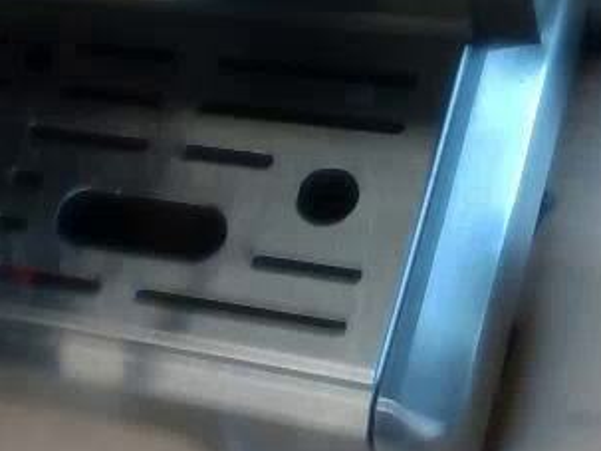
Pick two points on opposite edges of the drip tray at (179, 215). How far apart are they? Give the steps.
Physical span ≈ 12.7 cm
Edges: (79, 386), (118, 4)
Span in the image = √((118 - 79)² + (386 - 4)²) = 384 px
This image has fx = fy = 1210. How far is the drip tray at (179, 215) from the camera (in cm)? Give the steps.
Distance = focal length × physical span / span in the image = 1210 × 12.7 / 384 = 40.0 cm
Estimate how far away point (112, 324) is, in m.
0.359
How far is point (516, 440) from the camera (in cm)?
37.5
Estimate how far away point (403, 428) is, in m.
0.328
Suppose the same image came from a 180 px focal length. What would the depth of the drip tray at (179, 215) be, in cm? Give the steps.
Distance = focal length × physical span / span in the image = 180 × 12.7 / 384 = 6.0 cm
